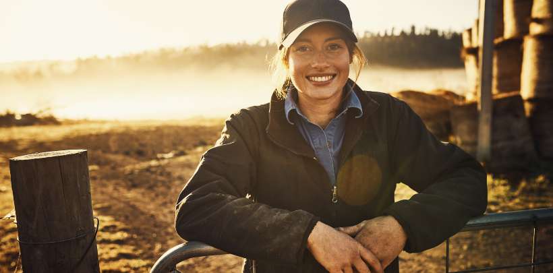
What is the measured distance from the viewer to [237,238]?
1300 mm

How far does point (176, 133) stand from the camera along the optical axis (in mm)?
15461

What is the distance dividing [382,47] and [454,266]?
28.8m

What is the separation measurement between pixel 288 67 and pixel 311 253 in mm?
1044

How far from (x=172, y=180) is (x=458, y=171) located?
6.78 m

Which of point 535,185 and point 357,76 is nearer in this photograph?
point 357,76

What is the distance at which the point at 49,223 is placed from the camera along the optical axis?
1397mm

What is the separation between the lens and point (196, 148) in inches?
460

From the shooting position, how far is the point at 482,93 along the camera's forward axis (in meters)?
6.15

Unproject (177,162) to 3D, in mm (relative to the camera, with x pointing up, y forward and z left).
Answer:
(-715, 9359, 2685)

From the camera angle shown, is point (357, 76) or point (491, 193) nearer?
point (357, 76)

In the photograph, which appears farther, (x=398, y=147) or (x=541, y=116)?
(x=541, y=116)

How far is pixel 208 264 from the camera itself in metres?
4.02

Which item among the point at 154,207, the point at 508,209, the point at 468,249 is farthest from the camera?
the point at 154,207

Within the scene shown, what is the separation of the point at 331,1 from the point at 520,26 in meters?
6.79

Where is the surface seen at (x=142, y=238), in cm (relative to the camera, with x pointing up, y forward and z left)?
(-139, 467, 181)

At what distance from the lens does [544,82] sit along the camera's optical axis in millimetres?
6176

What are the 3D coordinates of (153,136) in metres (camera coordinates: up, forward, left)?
(0.00, 14.41, 5.15)

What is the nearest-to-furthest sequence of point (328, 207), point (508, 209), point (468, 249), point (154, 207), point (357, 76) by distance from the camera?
point (328, 207) < point (357, 76) < point (468, 249) < point (508, 209) < point (154, 207)

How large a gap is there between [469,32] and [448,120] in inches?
86.5

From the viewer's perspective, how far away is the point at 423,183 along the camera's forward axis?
1.72 metres

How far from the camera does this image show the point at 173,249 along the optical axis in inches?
49.2

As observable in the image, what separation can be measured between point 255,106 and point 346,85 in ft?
1.73
